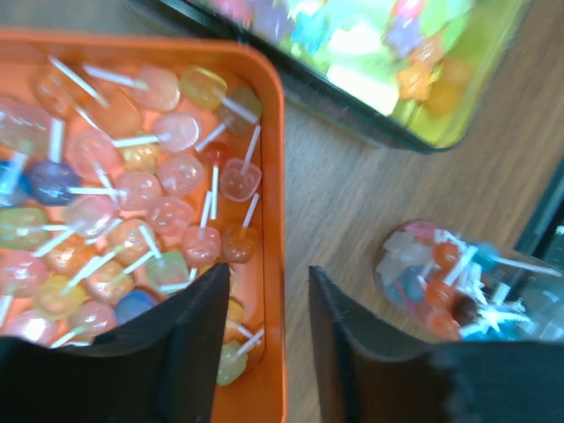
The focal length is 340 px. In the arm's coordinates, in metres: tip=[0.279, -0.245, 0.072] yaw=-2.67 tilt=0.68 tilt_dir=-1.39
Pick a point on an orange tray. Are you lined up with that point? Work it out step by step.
Orange tray: at (256, 398)
Going straight down, the gripper lands at: (253, 242)
Gap right in the picture ≈ -0.003 m
Gap up in the picture ≈ -0.087 m
Picture right, in the arm's axes = (cos(yaw), sin(yaw)) = (cos(-2.67), sin(-2.67)) = (-0.891, -0.454)
Picture up, in the arm's axes = (-sin(yaw), cos(yaw)) = (0.454, -0.891)
Move = gap right · picture right + gap up · picture up = -0.003 · (-0.891, -0.454) + (-0.087) · (0.454, -0.891) = (-0.037, 0.079) m
Goal = tip + move = (0.279, -0.245) + (-0.037, 0.079) = (0.242, -0.166) m
Distance to move = √((-0.037)² + 0.079²) = 0.087 m
Lined up (within 0.02 m)? 0.087 ≥ 0.02, so no
